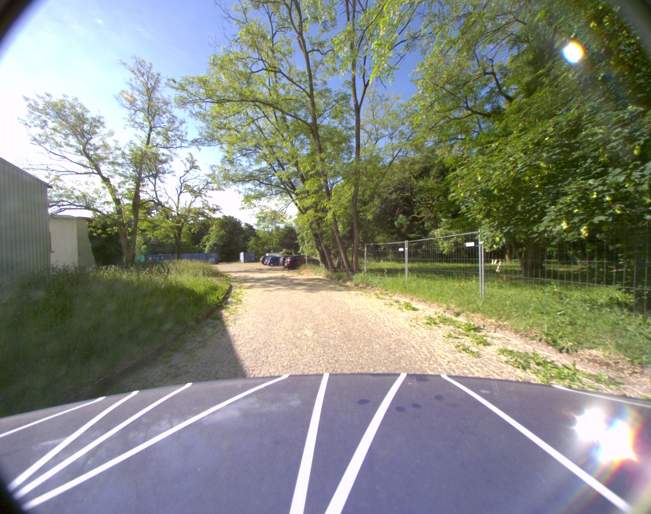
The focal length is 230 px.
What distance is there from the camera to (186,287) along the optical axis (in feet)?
27.2

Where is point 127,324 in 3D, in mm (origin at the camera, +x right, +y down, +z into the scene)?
(-3706, 1204, 4253)

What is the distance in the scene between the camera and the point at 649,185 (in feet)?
10.6

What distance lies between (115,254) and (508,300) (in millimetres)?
28409

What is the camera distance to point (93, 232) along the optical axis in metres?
18.2

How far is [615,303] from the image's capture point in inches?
226

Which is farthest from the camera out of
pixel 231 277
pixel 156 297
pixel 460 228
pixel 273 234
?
pixel 273 234

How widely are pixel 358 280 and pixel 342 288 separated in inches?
49.7

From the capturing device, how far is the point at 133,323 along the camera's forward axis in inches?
166

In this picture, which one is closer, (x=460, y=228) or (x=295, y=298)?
(x=295, y=298)

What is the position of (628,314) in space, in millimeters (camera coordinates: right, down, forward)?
(5758, 1043, 4371)

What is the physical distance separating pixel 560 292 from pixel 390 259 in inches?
995

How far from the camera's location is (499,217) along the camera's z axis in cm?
431

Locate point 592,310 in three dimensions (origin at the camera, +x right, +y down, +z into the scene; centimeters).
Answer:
(574, 110, 493)

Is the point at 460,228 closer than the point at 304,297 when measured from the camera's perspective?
No

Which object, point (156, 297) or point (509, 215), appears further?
point (156, 297)

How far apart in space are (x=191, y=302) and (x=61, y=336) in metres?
4.24

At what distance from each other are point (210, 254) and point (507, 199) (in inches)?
2162

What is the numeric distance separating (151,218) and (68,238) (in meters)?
5.09

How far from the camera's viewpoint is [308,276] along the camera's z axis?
59.5 ft

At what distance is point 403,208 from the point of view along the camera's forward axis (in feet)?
125

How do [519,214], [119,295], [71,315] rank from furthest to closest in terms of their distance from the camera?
[119,295] > [519,214] > [71,315]

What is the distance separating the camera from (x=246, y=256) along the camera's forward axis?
177 ft
